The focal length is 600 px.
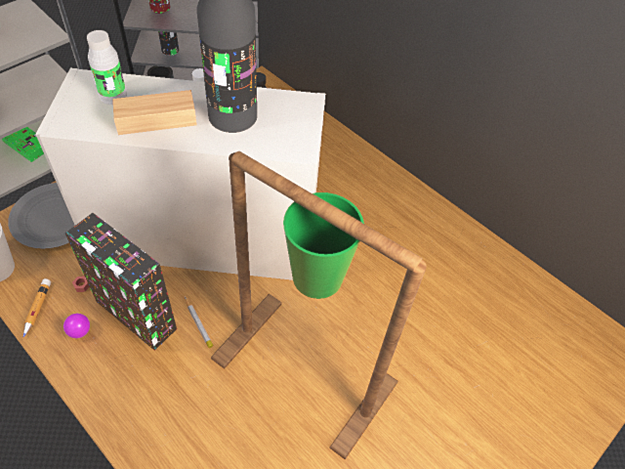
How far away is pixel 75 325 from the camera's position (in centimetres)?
100.7

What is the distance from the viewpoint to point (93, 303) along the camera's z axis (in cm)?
107.9

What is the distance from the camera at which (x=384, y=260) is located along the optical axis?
3.847 ft

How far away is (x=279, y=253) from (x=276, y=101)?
27.1cm

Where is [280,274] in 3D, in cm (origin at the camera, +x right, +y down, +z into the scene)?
(-5.9, 7.4, 112.1)

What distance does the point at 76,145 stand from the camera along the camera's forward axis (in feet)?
2.916

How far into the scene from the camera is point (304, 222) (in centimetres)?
72.4

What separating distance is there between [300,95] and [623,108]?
1.584 feet

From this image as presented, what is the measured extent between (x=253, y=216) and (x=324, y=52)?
0.496 m

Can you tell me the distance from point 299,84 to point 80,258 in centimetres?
71.2

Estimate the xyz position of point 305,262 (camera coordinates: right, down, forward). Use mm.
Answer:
(-8, 31, 670)

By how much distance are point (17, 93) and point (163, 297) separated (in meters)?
1.601

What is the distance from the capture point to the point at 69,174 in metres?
0.945

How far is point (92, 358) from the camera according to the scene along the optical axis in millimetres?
1017

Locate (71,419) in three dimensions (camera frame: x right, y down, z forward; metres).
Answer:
(-0.702, 0.540, 1.734)

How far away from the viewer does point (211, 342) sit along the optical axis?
40.87 inches

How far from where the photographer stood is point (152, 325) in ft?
3.206

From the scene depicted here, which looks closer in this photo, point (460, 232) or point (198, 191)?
point (198, 191)

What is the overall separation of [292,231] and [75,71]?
0.517 metres
